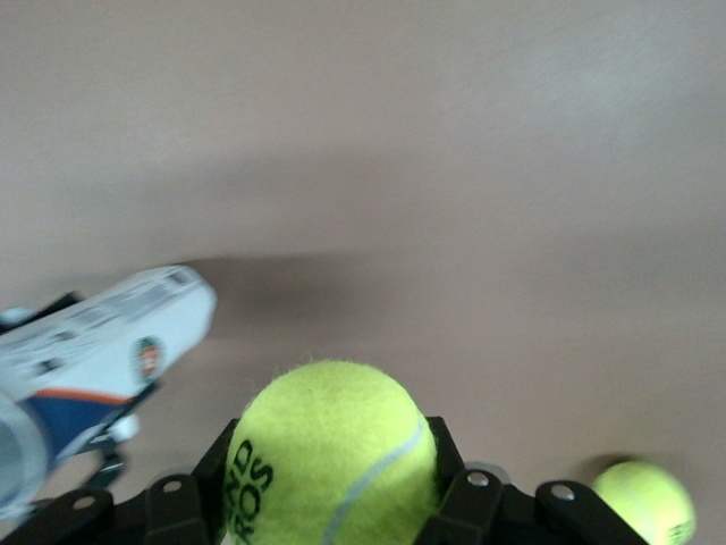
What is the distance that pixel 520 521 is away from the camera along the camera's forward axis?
0.335 feet

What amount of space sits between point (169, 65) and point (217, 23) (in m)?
0.047

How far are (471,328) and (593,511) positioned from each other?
267mm

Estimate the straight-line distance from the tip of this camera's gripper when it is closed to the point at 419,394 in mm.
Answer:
233

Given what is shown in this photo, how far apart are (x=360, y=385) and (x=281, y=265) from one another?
253 mm

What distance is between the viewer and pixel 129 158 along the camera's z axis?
338 mm

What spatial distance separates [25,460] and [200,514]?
0.381 feet

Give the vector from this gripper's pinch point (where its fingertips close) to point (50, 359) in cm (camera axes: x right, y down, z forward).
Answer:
(-12.5, -2.3, 2.3)

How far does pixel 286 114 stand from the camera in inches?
12.78

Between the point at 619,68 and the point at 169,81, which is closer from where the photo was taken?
the point at 619,68

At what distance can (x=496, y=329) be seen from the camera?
0.359 m

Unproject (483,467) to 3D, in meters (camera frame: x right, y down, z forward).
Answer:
(0.108, 0.176, 0.398)

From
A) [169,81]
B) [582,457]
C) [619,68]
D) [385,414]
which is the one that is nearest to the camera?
[385,414]

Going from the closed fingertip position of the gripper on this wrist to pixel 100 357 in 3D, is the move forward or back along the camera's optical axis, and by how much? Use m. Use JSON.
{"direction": "forward", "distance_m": 0.044}

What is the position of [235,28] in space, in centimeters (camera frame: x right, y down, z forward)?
(-9.3, -17.5, 31.1)

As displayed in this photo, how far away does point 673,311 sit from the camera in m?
0.339

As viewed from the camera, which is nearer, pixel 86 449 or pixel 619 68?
pixel 86 449

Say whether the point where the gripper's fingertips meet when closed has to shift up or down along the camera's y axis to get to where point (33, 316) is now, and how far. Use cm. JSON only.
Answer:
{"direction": "up", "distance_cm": 3.8}

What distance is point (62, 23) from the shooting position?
1.020 feet

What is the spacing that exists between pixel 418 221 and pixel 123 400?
227mm

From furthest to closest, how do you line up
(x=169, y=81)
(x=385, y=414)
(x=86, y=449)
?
(x=169, y=81)
(x=86, y=449)
(x=385, y=414)

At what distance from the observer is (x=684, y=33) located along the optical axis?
11.11 inches

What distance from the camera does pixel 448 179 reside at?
327mm

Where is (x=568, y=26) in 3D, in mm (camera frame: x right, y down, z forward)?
(135, -164, 288)

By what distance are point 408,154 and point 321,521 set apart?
0.272 metres

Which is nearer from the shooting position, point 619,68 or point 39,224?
point 619,68

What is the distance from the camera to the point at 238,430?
0.117m
